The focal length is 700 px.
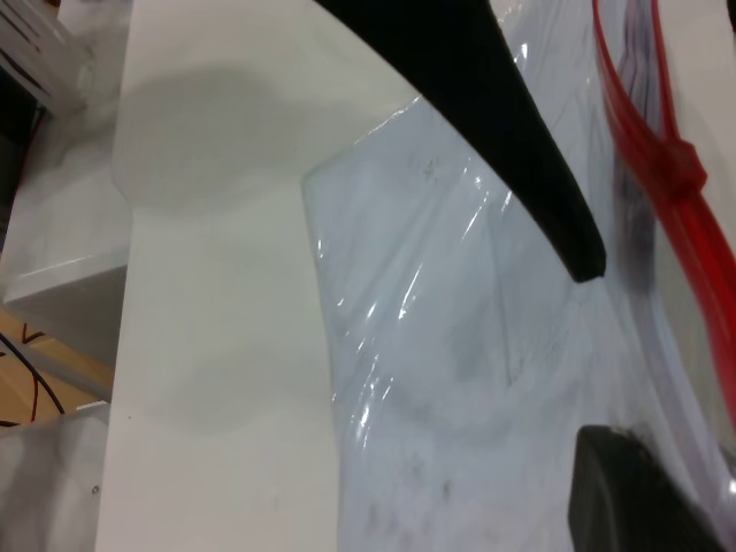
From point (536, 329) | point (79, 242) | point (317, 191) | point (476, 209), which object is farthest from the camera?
point (79, 242)

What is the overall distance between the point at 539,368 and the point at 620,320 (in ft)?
0.123

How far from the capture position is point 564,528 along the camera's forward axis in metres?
0.266

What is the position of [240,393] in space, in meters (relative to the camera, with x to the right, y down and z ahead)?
(-0.064, 0.059, 0.370)

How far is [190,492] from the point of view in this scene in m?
0.354

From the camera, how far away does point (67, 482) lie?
0.721 meters

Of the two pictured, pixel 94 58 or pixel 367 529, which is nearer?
pixel 367 529

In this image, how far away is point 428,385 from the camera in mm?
316

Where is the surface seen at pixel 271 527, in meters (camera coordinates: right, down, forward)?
(-0.042, 0.114, 0.327)

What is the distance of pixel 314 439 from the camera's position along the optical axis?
339mm

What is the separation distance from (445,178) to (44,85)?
3.130 feet

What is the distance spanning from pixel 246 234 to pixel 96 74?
2.957 ft

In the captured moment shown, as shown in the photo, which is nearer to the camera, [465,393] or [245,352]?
[465,393]

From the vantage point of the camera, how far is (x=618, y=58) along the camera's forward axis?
1.107 feet

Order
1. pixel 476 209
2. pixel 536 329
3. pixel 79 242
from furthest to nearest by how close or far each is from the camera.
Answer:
pixel 79 242, pixel 476 209, pixel 536 329

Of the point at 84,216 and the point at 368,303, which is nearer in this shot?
the point at 368,303

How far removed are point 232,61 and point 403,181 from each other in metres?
0.200

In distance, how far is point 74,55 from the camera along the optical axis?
3.747 ft

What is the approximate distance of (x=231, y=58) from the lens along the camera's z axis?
1.668 ft

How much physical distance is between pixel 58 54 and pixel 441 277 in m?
0.996

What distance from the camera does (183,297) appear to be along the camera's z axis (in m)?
0.419

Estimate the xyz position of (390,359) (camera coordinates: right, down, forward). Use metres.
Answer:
(0.014, 0.037, 0.330)

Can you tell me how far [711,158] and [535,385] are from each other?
0.137m
